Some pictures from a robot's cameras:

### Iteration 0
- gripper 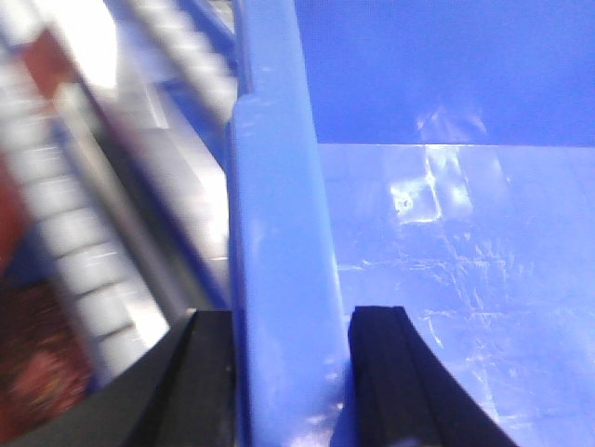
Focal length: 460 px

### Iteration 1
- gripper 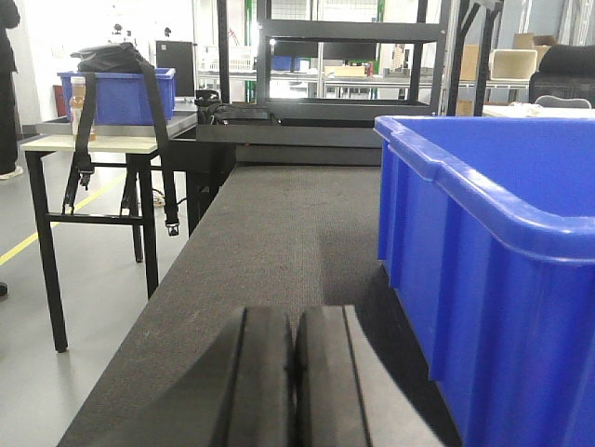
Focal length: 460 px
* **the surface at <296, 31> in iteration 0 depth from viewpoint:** 14.0 cm
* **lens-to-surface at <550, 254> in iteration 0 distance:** 32.5 cm
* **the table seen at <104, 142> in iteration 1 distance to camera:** 140.0 cm
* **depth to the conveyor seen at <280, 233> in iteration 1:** 62.7 cm
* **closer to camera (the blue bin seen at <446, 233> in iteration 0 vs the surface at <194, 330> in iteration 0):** the surface at <194, 330> in iteration 0
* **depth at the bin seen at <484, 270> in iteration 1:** 24.9 cm
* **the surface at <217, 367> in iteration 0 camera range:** 8.6 cm
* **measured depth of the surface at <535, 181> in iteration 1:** 51.5 cm
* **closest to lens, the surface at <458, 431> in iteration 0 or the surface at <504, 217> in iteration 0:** the surface at <458, 431> in iteration 0
